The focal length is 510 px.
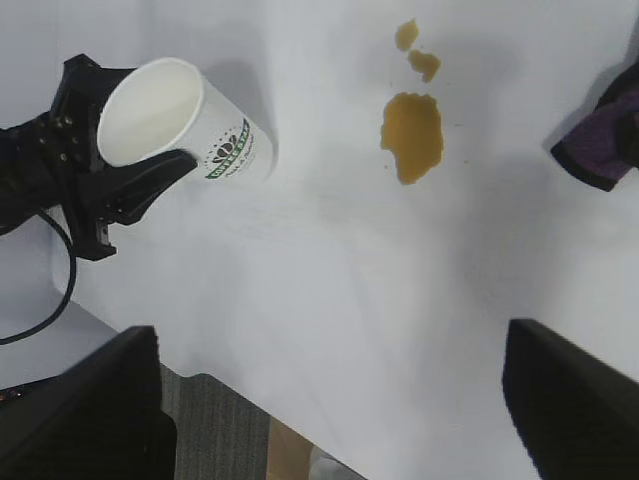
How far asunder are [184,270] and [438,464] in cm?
31.3

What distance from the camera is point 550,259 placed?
0.302m

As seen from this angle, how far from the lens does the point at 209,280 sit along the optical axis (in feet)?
1.669

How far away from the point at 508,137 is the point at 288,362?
0.256 metres

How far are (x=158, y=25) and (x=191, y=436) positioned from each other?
1.590 metres

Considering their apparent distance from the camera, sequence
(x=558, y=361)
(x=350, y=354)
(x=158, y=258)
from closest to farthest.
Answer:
(x=558, y=361) < (x=350, y=354) < (x=158, y=258)

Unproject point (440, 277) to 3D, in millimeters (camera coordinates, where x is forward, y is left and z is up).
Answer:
(347, -80, -33)

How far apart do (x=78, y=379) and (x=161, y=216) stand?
19.47 inches

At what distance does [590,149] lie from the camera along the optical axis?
260 millimetres

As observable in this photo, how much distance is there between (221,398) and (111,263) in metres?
1.167

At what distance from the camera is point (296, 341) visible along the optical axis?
434 millimetres

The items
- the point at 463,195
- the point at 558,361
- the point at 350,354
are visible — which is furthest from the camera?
the point at 350,354

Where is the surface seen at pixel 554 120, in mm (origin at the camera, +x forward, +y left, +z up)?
(299, -134, 63)

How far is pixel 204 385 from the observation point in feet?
5.708

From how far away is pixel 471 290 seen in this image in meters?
0.333

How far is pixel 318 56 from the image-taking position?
414 millimetres

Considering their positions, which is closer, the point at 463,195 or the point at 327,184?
the point at 463,195

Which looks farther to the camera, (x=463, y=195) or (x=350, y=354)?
(x=350, y=354)

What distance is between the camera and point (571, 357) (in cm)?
9.1

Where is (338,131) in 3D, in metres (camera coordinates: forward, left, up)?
(0.401, -0.013, 0.076)

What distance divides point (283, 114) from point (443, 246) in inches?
7.30

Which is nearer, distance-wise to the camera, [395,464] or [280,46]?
[395,464]

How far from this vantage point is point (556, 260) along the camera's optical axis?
0.984 feet
